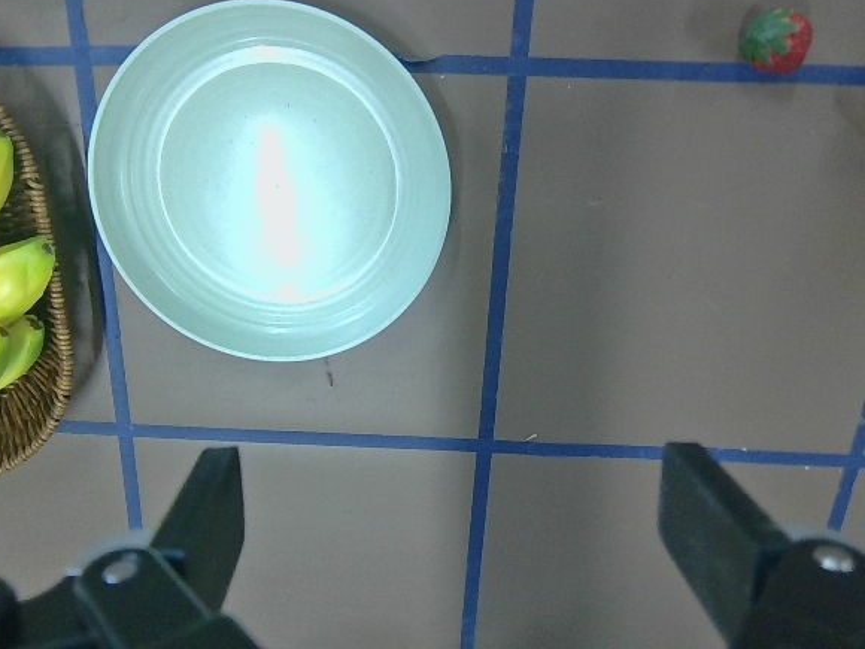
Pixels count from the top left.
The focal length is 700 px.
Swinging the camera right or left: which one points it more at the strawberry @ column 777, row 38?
Right
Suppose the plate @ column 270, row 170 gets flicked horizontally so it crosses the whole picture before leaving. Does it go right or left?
Right
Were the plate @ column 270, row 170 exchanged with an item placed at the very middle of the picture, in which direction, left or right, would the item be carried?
Left
